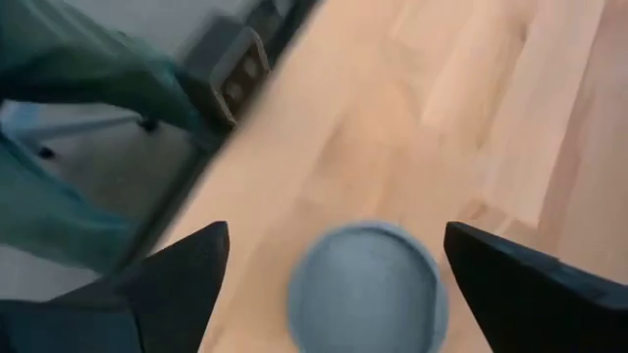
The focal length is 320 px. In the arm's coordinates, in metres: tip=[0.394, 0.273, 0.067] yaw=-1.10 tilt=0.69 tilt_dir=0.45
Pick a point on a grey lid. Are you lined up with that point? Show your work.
Grey lid: at (367, 295)
Where the gripper would land, going straight down: (337, 242)
Offset right in the image ≈ 0.012 m
Offset up in the image ≈ -0.021 m
Image right, in the arm's axes = (cos(yaw), sin(yaw)) = (cos(-1.10), sin(-1.10)) = (0.454, -0.891)
Image up, in the arm's axes = (-sin(yaw), cos(yaw)) = (0.891, 0.454)
Move = offset right * image right + offset up * image up = 0.012 * (0.454, -0.891) + (-0.021) * (0.891, 0.454) = (-0.013, -0.020) m
Goal = tip + move = (0.394, 0.273) + (-0.013, -0.020) = (0.381, 0.253) m
Length of the move = sqrt((-0.013)^2 + (-0.020)^2) = 0.024 m
Lined up (within 0.02 m)? 0.024 >= 0.02, so no
